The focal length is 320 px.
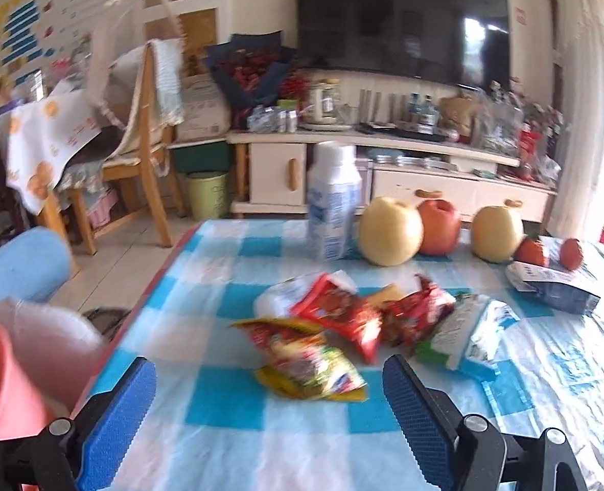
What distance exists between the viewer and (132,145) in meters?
1.09

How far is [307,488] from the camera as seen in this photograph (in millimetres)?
142

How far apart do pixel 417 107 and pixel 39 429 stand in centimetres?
174.9

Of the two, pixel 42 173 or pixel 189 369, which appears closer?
pixel 189 369

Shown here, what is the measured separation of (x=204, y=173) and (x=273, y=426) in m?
1.42

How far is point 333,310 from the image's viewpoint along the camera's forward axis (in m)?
0.25

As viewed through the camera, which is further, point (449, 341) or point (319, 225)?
point (319, 225)

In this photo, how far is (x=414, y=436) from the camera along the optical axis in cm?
7.8

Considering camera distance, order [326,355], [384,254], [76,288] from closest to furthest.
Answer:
[326,355], [384,254], [76,288]

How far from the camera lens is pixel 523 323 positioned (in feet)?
0.89

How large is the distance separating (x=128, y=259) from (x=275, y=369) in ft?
4.16

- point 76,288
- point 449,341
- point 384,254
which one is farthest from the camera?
point 76,288

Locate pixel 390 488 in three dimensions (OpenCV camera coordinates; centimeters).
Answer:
(5.7, 14.1, 14.0)

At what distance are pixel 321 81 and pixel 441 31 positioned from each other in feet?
2.40

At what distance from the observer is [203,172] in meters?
1.45

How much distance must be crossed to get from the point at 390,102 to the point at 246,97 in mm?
753

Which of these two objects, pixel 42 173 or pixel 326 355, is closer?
pixel 326 355

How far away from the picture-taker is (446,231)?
0.36 meters

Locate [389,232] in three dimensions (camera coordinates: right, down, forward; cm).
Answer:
(9.5, -1.5, 33.5)

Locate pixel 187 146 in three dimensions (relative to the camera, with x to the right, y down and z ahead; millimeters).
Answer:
(-527, -478, 1361)

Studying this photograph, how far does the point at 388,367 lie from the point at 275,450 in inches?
4.34

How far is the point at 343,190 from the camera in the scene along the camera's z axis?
0.33 metres

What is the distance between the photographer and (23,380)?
0.15 metres
